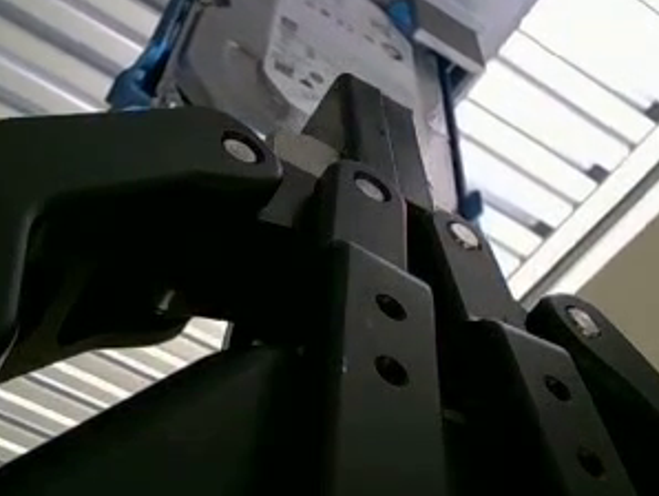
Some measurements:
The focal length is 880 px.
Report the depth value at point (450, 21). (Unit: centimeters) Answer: About 35.1 cm.
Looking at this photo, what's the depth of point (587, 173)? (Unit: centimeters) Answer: About 41.5 cm.
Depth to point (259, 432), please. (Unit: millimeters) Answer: About 79 mm.
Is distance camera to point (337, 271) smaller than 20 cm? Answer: Yes.
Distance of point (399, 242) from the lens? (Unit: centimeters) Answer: About 11.1 cm.
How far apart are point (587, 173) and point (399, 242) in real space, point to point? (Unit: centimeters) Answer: About 32.7 cm.
